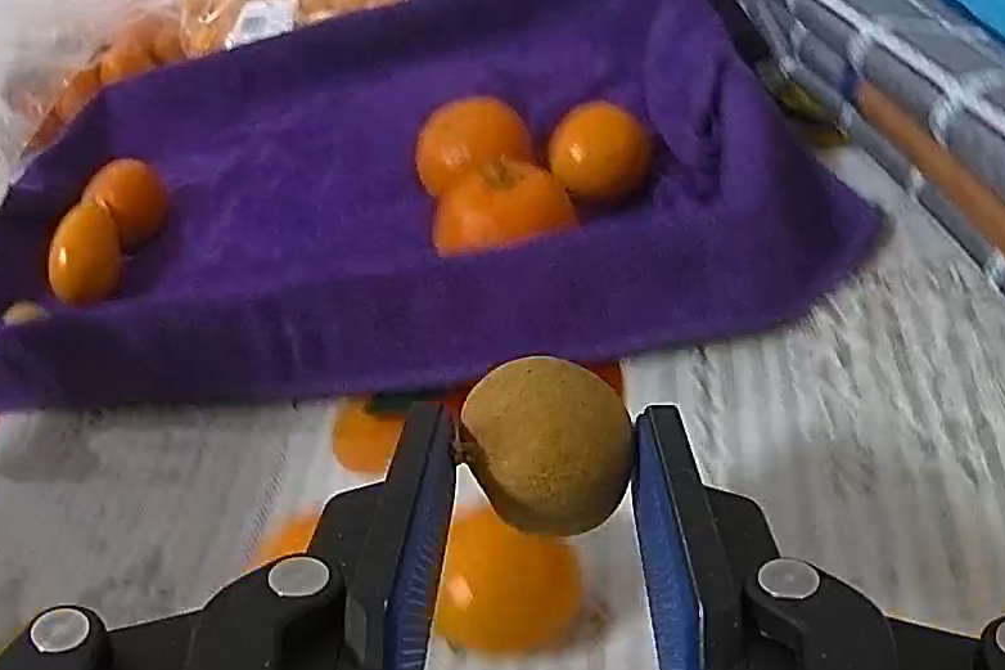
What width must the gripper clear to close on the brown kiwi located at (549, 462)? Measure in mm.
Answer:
~24 mm.
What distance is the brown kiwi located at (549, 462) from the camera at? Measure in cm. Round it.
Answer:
~11 cm.
